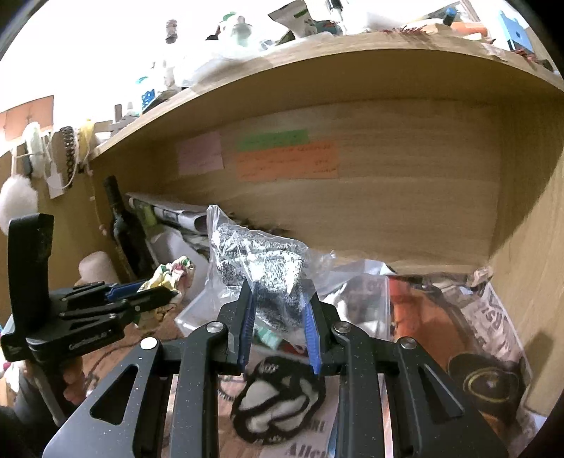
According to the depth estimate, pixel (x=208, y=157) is 45.6 centimeters from the camera.
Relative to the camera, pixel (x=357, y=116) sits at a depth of 30.1 centimeters.
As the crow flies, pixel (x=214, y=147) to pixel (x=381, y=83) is 36.1 centimeters.
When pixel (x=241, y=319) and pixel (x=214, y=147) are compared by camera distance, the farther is pixel (x=214, y=147).
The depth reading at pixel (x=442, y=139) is 24.9 centimeters.
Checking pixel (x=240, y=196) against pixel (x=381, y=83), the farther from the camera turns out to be pixel (x=240, y=196).
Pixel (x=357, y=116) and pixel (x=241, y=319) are 34.5 centimeters apart.
